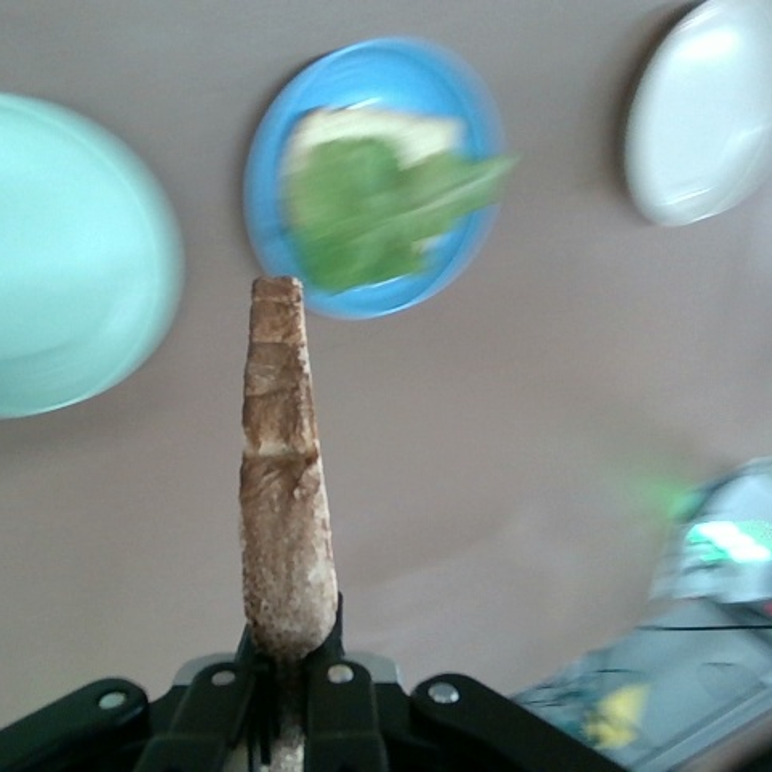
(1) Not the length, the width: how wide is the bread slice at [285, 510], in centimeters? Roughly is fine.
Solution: About 2 cm across.
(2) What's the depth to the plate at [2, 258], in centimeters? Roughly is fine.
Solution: Somewhere near 40 cm.
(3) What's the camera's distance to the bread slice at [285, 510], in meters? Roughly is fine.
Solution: It's about 0.13 m away.
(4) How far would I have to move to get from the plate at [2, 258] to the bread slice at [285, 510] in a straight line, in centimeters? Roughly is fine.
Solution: 35 cm or so.
